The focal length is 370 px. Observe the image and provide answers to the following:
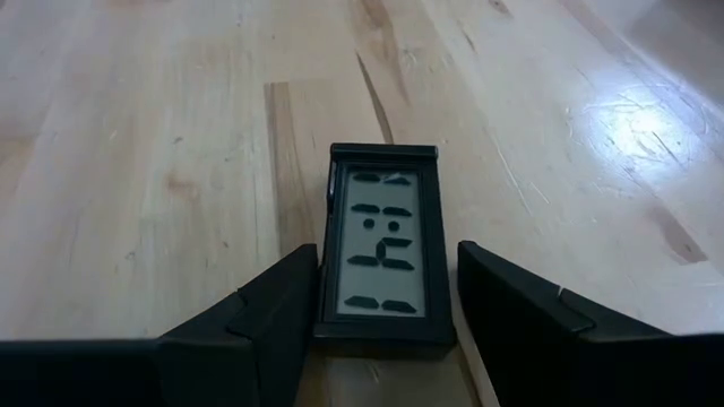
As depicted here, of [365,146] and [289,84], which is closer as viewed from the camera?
[365,146]

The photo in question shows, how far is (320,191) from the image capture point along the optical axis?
0.131m

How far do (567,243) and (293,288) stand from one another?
0.089 m

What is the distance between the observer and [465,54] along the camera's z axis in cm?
17.2

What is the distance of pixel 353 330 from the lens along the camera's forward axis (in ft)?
0.299

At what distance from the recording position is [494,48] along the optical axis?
176 millimetres

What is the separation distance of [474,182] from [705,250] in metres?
0.074

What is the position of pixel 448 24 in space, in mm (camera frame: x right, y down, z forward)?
(45, -91, 187)

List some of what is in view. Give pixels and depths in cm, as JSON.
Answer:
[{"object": "grey segment display", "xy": [384, 242], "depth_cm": 10.6}]

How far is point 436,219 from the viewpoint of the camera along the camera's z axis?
10.8 cm

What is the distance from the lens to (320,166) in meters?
0.137

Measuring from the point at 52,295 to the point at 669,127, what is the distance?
0.740ft

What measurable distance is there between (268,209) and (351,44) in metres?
0.097

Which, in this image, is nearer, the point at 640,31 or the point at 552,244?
the point at 552,244

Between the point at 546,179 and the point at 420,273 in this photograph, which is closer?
the point at 420,273

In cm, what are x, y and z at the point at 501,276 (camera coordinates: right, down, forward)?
(3.1, 1.6, 8.0)

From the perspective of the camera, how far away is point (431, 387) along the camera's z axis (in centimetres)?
9.5

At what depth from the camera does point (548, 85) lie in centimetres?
16.0
